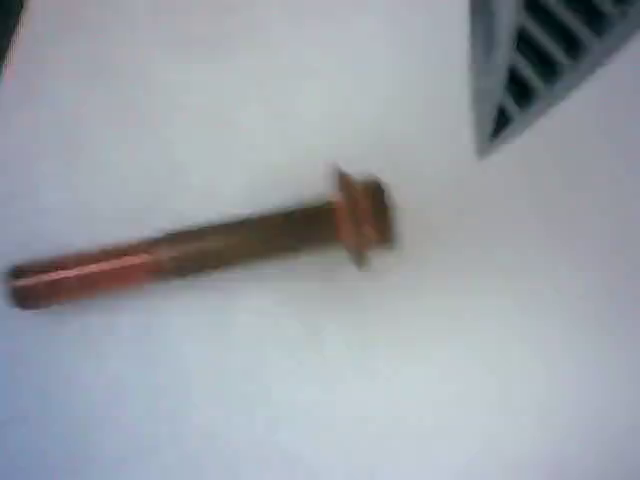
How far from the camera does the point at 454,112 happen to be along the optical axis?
0.629 ft

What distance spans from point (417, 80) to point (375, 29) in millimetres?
28

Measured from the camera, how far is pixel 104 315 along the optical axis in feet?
0.711

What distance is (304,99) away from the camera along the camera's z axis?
198 mm

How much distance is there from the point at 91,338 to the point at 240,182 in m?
0.104

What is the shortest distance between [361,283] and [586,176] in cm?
10.2

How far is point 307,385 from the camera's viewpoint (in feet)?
0.689

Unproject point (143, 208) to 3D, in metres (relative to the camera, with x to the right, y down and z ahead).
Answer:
(-0.076, -0.012, 0.210)

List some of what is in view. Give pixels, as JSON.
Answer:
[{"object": "bolt", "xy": [200, 245]}]

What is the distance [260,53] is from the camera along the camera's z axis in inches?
7.78

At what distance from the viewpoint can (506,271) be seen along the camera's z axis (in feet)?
0.642

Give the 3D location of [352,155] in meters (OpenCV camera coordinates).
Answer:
(0.019, -0.034, 0.198)

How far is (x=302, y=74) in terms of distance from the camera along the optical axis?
19.7 centimetres

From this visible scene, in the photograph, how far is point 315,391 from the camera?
0.689 ft

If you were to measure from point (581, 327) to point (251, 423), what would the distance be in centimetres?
15.2
